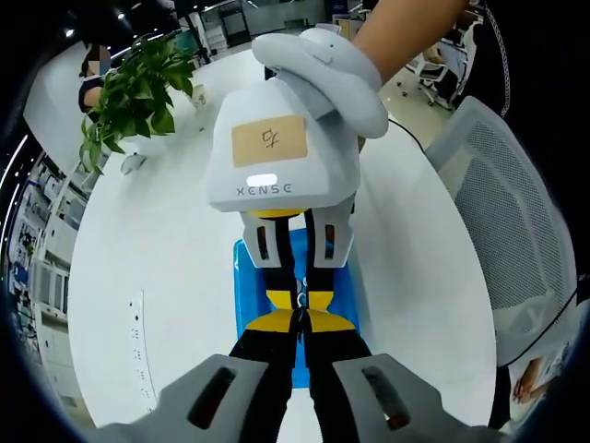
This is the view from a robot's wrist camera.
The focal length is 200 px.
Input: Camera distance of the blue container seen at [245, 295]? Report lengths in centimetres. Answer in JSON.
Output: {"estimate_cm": 20.0}
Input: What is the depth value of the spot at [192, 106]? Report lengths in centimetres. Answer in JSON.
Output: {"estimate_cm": 56.2}
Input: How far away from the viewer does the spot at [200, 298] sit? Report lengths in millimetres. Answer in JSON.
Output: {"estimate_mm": 242}
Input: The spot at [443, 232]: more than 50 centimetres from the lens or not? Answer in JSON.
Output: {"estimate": false}
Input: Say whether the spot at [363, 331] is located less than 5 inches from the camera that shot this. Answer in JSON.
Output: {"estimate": false}
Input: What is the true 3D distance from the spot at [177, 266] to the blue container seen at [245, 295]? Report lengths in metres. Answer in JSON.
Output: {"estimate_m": 0.159}
